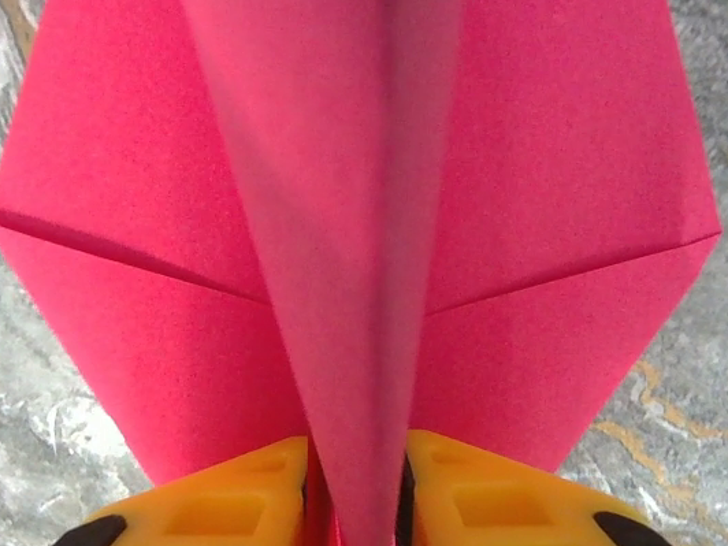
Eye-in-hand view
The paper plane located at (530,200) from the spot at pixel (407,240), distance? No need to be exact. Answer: 2 centimeters
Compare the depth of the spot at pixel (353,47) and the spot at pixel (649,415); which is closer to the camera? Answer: the spot at pixel (353,47)
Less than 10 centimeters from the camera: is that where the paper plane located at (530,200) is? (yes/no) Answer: yes
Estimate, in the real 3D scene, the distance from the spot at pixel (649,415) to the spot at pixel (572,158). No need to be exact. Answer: 5 centimeters
